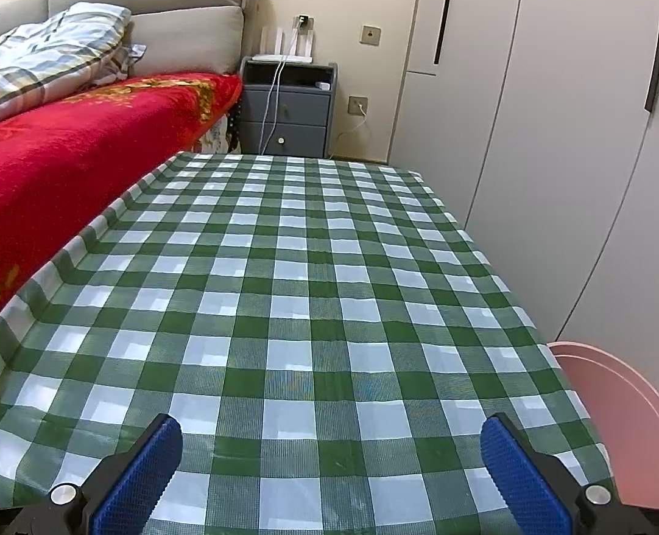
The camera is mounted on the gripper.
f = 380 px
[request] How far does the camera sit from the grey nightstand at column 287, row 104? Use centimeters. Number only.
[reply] 124.6
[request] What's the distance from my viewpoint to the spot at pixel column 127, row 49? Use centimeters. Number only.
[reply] 104.7
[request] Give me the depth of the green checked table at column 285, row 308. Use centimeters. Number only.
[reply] 30.9
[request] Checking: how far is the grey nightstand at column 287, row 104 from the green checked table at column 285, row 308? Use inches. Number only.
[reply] 44.4
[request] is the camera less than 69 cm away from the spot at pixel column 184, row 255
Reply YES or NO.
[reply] YES
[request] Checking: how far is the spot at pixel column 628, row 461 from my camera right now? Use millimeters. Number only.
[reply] 306
